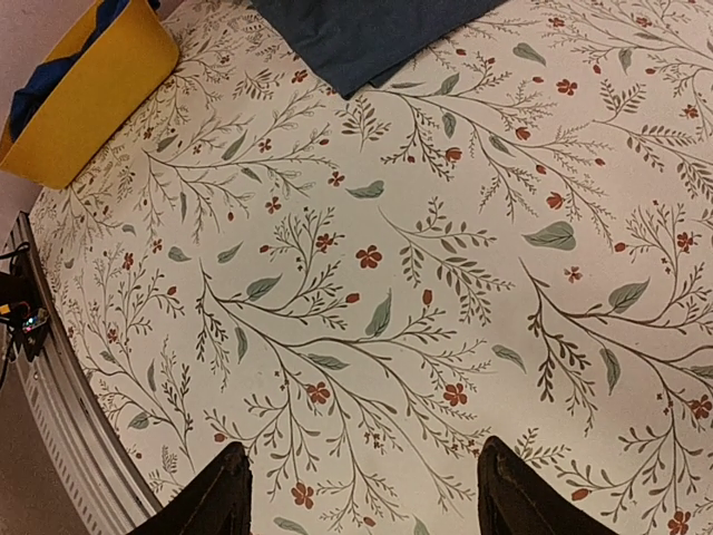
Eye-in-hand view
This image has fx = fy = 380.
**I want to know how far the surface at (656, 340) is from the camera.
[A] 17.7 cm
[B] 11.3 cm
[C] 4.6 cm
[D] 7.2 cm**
A

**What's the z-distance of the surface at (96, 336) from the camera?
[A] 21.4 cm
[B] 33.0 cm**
B

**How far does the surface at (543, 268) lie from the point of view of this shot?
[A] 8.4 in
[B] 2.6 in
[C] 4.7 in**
A

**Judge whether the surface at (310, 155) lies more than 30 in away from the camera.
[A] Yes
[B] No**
B

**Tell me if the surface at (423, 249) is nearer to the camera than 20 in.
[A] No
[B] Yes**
B

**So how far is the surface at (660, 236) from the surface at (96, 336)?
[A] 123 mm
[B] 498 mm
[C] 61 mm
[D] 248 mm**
B

